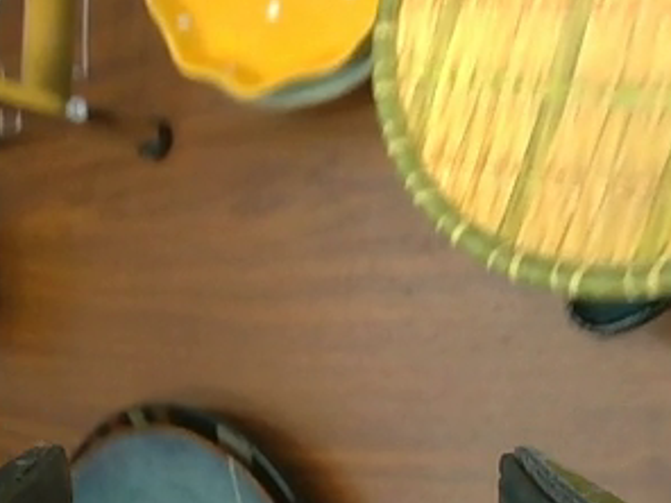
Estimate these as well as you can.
Camera distance of the spot at 440,134 in millimeters? Tell me briefly.
=> About 311mm.
How far off is the spot at 329,252 from whoever took this picture in millimeters? Tell me briefly.
=> 431mm from the camera.
I'm trying to tell which is farther from the camera, the spot at 449,254 or the spot at 123,227. Answer in a sentence.
=> The spot at 123,227 is further away.
Find the depth of the spot at 295,470. Report lengths in millimeters. Tell me briefly.
=> Somewhere near 430mm.
Find the distance between the spot at 669,429 and the camera. Report lengths in millimeters. Tell me briefly.
=> 328mm from the camera.
